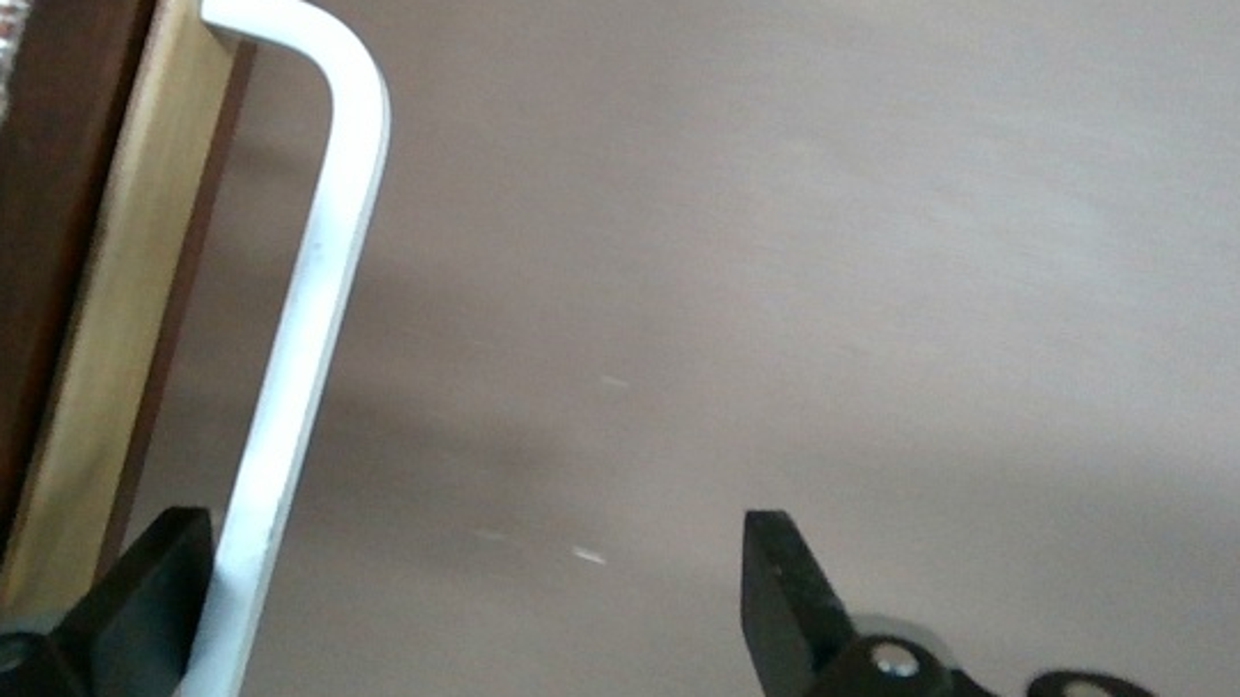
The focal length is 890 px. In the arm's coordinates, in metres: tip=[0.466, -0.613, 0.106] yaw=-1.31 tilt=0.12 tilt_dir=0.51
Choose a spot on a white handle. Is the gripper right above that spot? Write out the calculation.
White handle: pixel (246, 10)
Spot straight below the gripper: (515, 431)
Error right in the image ≈ -0.030 m
Error up in the image ≈ 0.093 m
Image right, in the arm's axes = (cos(yaw), sin(yaw)) = (cos(-1.31), sin(-1.31)) = (0.258, -0.966)
Image up, in the arm's axes = (-sin(yaw), cos(yaw)) = (0.966, 0.258)
Move = error right × image right + error up × image up = -0.030 × (0.258, -0.966) + 0.093 × (0.966, 0.258) = (0.082, 0.053) m
Target = tip + move = (0.466, -0.613) + (0.082, 0.053) = (0.548, -0.560) m
Distance to move = √(0.082² + 0.053²) = 0.098 m
Lined up (within 0.02 m)? 0.098 ≥ 0.02, so no
